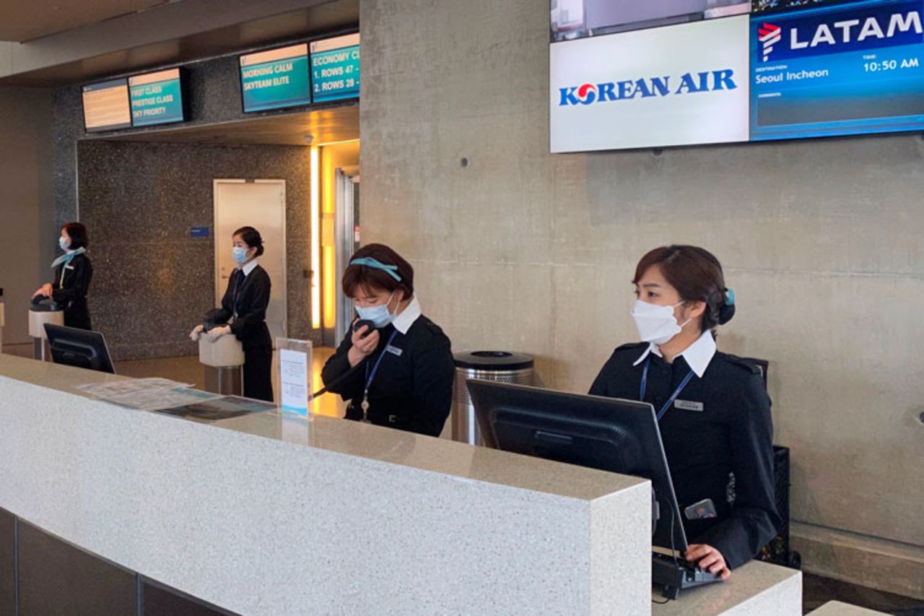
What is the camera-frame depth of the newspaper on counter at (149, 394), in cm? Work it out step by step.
Edge pixels: (88, 396), (222, 396)
Actual size parallel to the image plane ≈ 31.1 cm
Size in pixels = 222 - 88 = 134 px
Focal length ≈ 1030 px
Distance = focal length · actual size / size in pixels = 1030 · 31.1 / 134 = 239.1 cm
